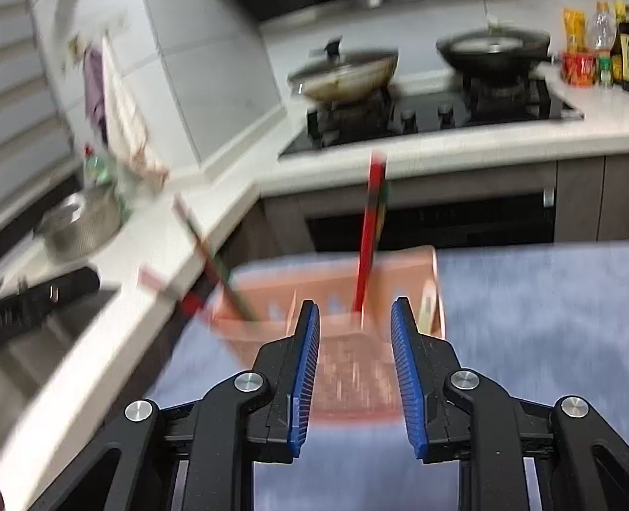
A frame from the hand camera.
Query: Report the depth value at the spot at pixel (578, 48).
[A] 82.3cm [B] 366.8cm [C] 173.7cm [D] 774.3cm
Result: A
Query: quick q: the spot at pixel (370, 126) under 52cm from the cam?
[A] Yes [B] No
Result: B
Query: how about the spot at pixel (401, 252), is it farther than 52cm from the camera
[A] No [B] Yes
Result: B
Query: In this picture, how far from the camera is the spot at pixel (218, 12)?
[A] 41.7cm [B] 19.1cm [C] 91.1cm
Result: C
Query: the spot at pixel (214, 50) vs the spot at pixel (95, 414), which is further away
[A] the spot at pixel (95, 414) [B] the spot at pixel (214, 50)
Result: B
